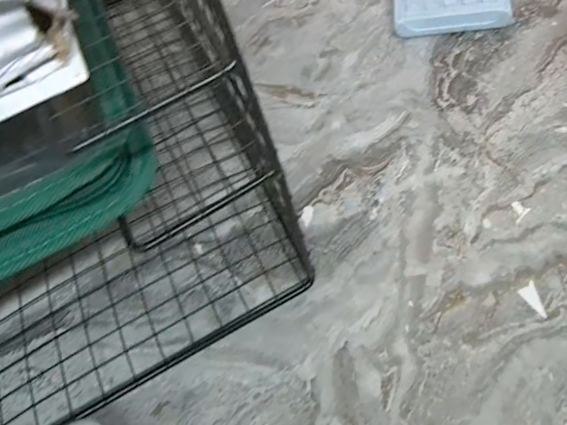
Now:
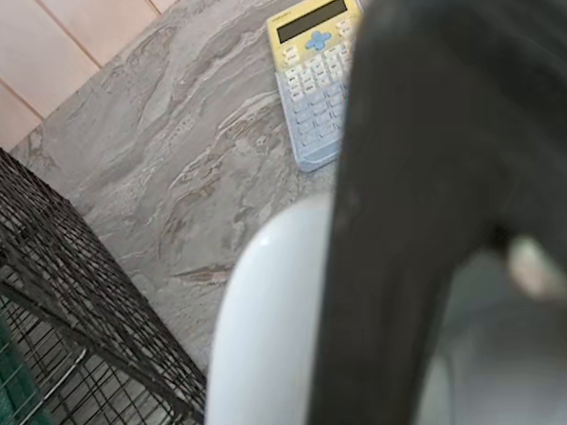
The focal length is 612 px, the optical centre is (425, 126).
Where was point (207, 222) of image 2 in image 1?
[292, 49]
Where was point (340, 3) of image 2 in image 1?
out of view
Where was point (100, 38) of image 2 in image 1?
out of view
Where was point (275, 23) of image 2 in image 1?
out of view
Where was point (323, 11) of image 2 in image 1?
out of view
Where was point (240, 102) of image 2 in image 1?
out of view
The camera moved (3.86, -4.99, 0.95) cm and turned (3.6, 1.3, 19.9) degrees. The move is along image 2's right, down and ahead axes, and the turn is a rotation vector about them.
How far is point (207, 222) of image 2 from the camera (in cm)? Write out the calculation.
Match in image 1: (292, 49)
Lens distortion: small, but non-square pixels can throw off triangulation
Depth ≈ 41.4 cm
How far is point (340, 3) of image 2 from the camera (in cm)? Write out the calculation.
Match in image 1: out of view, so can't triangulate
Depth ≈ 49.4 cm
